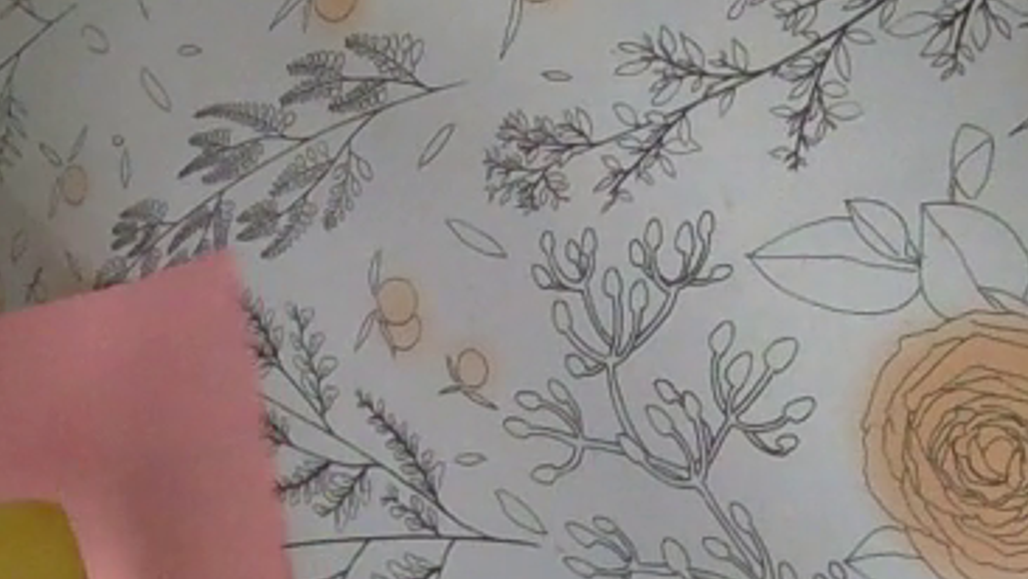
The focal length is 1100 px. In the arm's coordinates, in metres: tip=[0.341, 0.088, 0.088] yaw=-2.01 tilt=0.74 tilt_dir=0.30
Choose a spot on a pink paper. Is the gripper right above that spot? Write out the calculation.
Pink paper: at (105, 406)
Going straight down, the gripper lands at: (887, 414)
Offset right in the picture ~ -0.177 m
Offset up in the picture ~ -0.011 m
Picture right, in the arm's axes = (cos(yaw), sin(yaw)) = (cos(-2.01), sin(-2.01)) = (-0.425, -0.905)
Picture up, in the arm's axes = (-sin(yaw), cos(yaw)) = (0.905, -0.425)
Move = offset right * picture right + offset up * picture up = -0.177 * (-0.425, -0.905) + (-0.011) * (0.905, -0.425) = (0.065, 0.165) m
Target = tip + move = (0.341, 0.088) + (0.065, 0.165) = (0.406, 0.253) m
Length of the move = sqrt(0.065**2 + 0.165**2) = 0.177 m
Lined up (within 0.02 m)? 0.177 >= 0.02, so no
